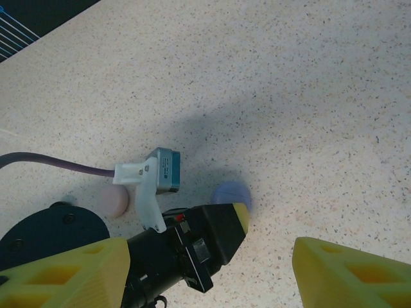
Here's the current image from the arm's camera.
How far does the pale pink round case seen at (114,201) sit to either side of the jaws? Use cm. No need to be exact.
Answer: Left by 14 cm
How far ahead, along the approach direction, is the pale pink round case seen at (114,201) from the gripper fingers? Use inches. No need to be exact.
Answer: 9 in
